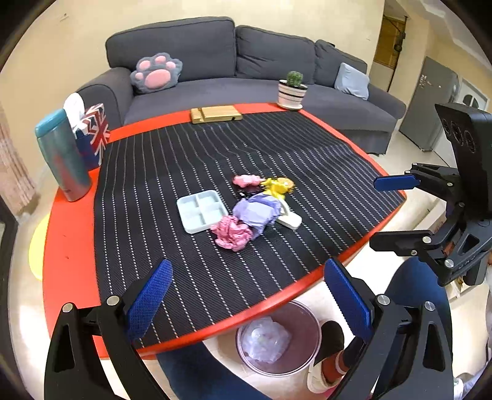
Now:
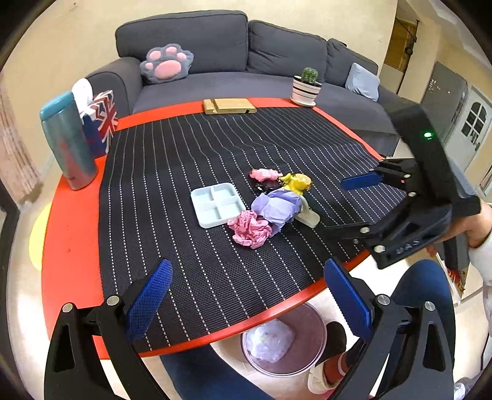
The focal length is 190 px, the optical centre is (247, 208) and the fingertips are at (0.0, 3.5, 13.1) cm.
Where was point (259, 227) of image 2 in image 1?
[239, 231]
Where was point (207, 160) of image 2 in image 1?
[193, 169]
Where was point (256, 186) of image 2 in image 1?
[238, 192]
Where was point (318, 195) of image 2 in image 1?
[300, 197]
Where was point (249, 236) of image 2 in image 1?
[230, 240]
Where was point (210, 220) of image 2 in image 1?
[195, 225]
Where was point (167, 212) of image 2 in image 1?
[156, 220]
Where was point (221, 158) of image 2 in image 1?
[206, 166]
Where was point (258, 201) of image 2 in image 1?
[238, 206]
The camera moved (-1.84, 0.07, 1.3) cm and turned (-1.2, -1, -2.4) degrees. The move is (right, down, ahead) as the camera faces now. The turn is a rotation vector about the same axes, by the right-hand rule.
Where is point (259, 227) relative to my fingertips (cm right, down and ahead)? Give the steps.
In image 1: (239, 231)
Lens distortion: small
Without the rotation = (239, 231) rotated by (1.2, 1, 2.4) degrees = (241, 227)
Parallax in x = 241 - 259 = -18 px
Pixels from centre = 241 - 247 = -6 px
Depth = (focal length · move right - pixels from centre · move ahead) / parallax = (190 · (-1.84) - (-6) · 1.3) / (-18) = (-349.6 - (-7.8)) / (-18) = -341.8 / (-18) = 19.0 cm
Right of the camera = (x - centre x) · depth / focal length = (259 - 247) · 19.0 / 190 = 1.2 cm
Down from the camera = (y - centre y) · depth / focal length = (227 - 208) · 19.0 / 190 = 1.9 cm
Offset = (right, down, depth) - fingertips = (1.2, 1.9, 19.0) - (0.0, 3.5, 13.1) = (1.2, -1.6, 5.9) cm
Would the fingertips close on that exact spot? no
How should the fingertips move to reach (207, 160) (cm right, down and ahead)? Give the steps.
In image 1: (193, 169)
Lens distortion: small
Without the rotation = (193, 169) rotated by (1.2, 1, 2.4) degrees = (198, 163)
Parallax in x = 198 - 207 = -9 px, too small to triangulate
Depth ≈ 27.9 cm
Right of the camera ≈ -6.2 cm
Down from the camera ≈ -7.3 cm
Offset = (right, down, depth) - fingertips = (-6.2, -7.3, 27.9) - (0.0, 3.5, 13.1) = (-6.2, -10.8, 14.8) cm
Would the fingertips close on that exact spot? no
